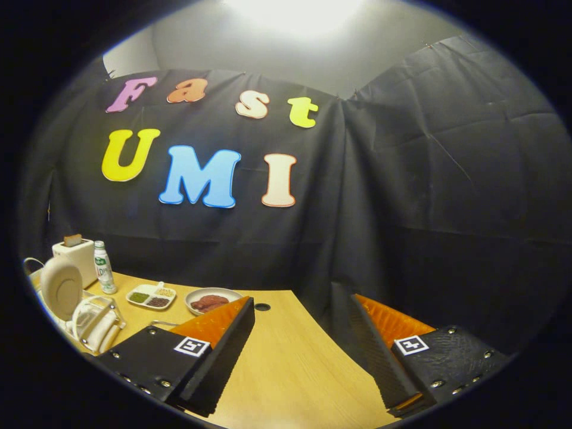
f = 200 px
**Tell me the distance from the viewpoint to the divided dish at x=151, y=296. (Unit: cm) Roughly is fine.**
approximately 43cm

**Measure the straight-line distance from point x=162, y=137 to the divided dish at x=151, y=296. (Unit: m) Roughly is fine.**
approximately 0.79m

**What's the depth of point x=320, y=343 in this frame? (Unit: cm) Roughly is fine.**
approximately 34cm

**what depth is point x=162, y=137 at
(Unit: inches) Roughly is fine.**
approximately 29in

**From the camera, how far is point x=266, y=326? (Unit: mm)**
approximately 413mm

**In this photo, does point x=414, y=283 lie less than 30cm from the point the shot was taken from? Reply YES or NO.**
NO

